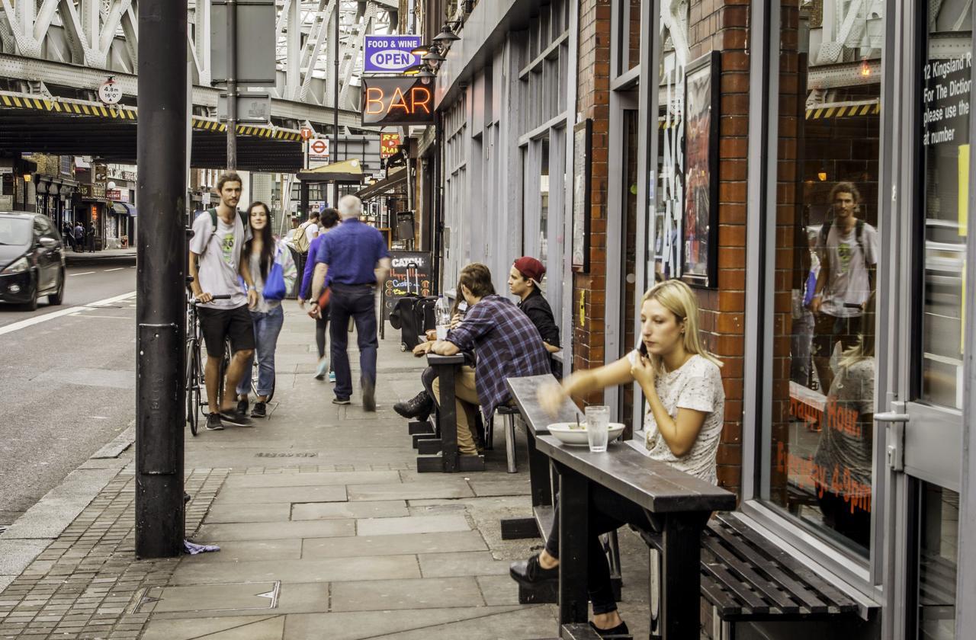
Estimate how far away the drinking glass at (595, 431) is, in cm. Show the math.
Endpoints: (597, 405), (597, 452)
Physical span ≈ 15.3 cm
Apparent span = 452 − 405 = 47 px
Focal length ≈ 1200 px
Distance = focal length × physical span ÷ apparent span = 1200 × 15.3 ÷ 47 = 390.6 cm
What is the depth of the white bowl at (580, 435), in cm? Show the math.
Endpoints: (546, 428), (624, 428)
Physical span ≈ 25.8 cm
Apparent span = 624 − 546 = 78 px
Distance = focal length × physical span ÷ apparent span = 1200 × 25.8 ÷ 78 = 396.9 cm
